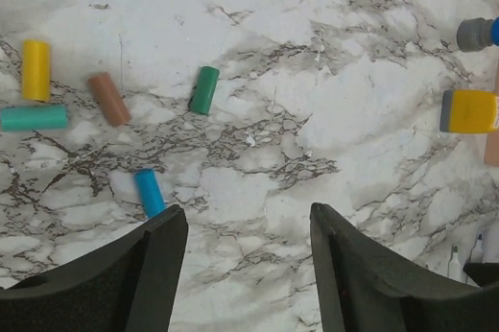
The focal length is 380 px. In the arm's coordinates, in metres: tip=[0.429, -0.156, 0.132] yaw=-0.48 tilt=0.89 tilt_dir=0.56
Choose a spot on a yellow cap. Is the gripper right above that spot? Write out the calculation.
Yellow cap: at (36, 52)
Spot straight below the gripper: (161, 173)
Gap right in the picture ≈ -0.065 m
Gap up in the picture ≈ 0.071 m
Picture right, in the arm's axes = (cos(yaw), sin(yaw)) = (cos(-0.48), sin(-0.48)) = (0.887, -0.462)
Picture up, in the arm's axes = (-sin(yaw), cos(yaw)) = (0.462, 0.887)
Move = gap right × picture right + gap up × picture up = -0.065 × (0.887, -0.462) + 0.071 × (0.462, 0.887) = (-0.025, 0.093) m
New position = tip + move = (0.429, -0.156) + (-0.025, 0.093) = (0.404, -0.063) m
Length of the move = √((-0.025)² + 0.093²) = 0.096 m
Lined up (within 0.02 m)? 0.096 ≥ 0.02, so no
